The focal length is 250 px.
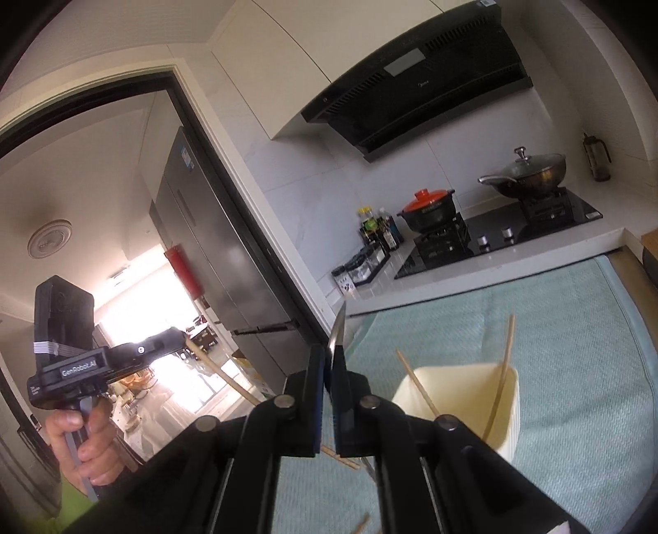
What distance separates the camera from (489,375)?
248 millimetres

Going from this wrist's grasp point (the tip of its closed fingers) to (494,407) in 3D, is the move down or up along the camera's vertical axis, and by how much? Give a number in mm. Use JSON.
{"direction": "down", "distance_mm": 110}

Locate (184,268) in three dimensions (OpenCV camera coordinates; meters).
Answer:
(-0.991, -0.112, 1.579)

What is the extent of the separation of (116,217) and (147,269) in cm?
268.5

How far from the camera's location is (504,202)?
2.803 ft

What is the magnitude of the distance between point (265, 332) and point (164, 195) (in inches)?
41.63

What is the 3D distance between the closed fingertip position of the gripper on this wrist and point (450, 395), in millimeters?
272

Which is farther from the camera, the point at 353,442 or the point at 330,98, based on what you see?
the point at 330,98

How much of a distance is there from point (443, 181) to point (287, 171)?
0.700m

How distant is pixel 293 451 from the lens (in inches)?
2.44

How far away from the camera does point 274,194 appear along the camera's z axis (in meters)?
0.898

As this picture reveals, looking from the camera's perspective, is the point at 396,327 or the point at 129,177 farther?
the point at 129,177

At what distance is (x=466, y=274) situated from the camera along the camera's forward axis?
0.601m

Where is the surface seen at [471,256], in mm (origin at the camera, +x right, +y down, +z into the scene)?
(438, -83, 662)

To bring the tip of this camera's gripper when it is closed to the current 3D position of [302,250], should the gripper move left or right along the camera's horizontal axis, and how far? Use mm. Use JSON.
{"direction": "left", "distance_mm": 85}

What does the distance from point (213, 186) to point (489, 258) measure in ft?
3.357

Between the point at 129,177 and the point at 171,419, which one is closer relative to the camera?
the point at 129,177

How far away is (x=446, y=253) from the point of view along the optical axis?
79.6cm

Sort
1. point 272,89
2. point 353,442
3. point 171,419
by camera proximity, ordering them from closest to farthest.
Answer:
point 353,442 → point 272,89 → point 171,419

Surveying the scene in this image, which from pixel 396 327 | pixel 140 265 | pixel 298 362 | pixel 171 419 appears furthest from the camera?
pixel 140 265

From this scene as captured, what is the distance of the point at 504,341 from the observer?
0.398 metres

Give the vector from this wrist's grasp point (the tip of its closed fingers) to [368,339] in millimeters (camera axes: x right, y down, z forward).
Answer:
(125, 126, 592)

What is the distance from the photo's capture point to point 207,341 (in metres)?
5.172

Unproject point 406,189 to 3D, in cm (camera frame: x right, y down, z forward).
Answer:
(39.7, -46.2, 112.2)

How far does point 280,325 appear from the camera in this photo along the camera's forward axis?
1153 mm

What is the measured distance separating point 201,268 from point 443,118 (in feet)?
4.904

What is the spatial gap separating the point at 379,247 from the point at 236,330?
1.049 meters
